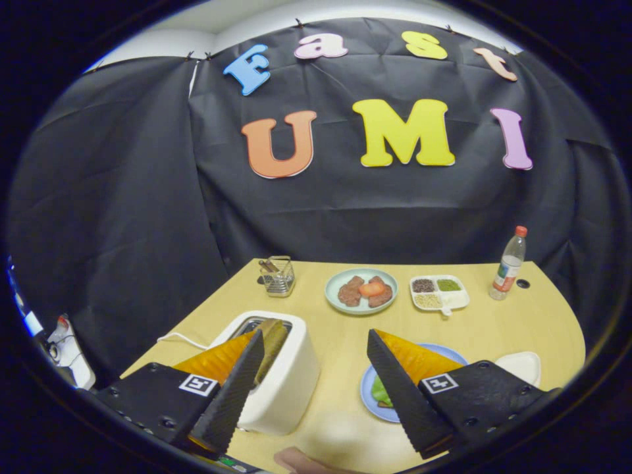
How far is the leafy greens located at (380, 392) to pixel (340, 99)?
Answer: 992 millimetres.
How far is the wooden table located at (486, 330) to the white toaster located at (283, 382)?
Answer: 462 millimetres.
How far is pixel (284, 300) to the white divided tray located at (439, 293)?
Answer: 440 millimetres.
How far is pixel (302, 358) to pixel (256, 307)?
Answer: 364 millimetres.
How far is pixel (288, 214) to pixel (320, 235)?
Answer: 165 millimetres.
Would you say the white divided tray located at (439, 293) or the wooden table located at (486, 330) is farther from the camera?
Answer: The white divided tray.
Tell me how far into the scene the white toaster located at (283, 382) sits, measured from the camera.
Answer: 171 millimetres.
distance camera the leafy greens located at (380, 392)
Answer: 246 millimetres.
